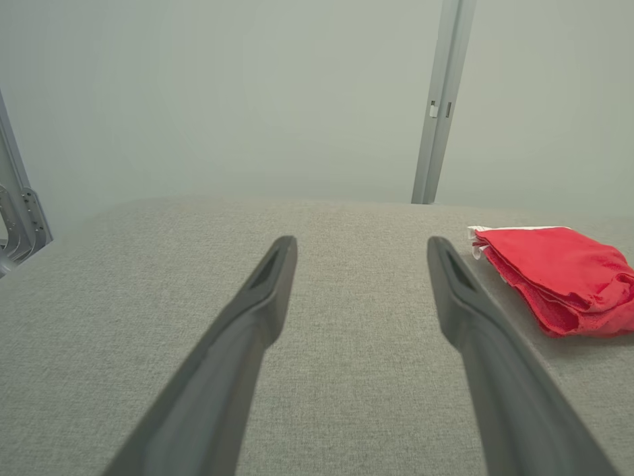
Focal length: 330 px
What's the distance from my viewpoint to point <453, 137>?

78.0 cm

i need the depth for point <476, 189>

83.7 cm

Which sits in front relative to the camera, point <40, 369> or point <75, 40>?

point <40, 369>

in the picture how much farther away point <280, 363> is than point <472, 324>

18.1 cm

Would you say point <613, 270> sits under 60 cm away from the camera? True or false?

true

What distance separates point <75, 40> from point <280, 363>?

85.1 cm

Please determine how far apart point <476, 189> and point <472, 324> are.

87.0 cm

